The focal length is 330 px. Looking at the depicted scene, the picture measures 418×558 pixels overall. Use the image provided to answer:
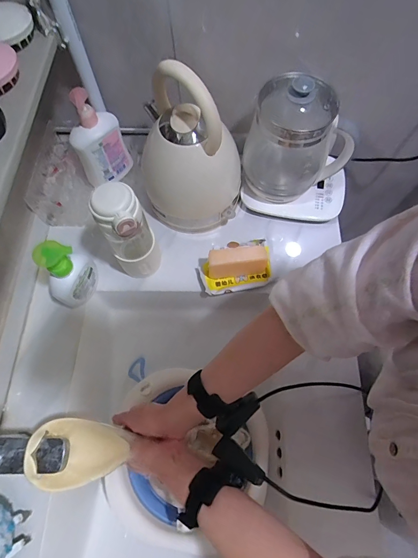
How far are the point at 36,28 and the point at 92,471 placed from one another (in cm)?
62.4

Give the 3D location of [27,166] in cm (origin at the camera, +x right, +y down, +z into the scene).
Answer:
(-33.5, -20.7, 60.2)

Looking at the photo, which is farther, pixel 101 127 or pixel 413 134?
pixel 413 134

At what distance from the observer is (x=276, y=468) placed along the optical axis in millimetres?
527

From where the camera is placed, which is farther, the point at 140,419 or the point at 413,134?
the point at 413,134

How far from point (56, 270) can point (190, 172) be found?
27.3cm

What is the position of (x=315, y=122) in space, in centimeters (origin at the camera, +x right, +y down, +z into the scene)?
(18.4, -27.0, 56.0)

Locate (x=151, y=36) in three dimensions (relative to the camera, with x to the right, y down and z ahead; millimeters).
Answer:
(-97, -408, 549)

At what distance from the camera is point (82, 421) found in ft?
1.487

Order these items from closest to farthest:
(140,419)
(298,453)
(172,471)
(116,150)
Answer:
(172,471)
(140,419)
(298,453)
(116,150)

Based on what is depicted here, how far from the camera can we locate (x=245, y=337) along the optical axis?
420mm

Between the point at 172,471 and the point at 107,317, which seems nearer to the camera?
the point at 172,471

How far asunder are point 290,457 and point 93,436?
312mm

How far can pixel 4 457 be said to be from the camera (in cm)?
42.5

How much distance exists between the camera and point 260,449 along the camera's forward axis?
0.549 metres

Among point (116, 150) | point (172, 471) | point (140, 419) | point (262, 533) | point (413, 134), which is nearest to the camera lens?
point (262, 533)

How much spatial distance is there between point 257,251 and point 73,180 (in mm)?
390

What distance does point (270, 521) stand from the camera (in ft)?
1.196

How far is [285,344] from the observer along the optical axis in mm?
407

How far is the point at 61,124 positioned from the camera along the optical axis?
2.183 feet

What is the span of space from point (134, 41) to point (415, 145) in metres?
0.628

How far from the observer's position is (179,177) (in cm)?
56.3

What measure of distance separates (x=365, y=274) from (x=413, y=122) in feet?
2.283
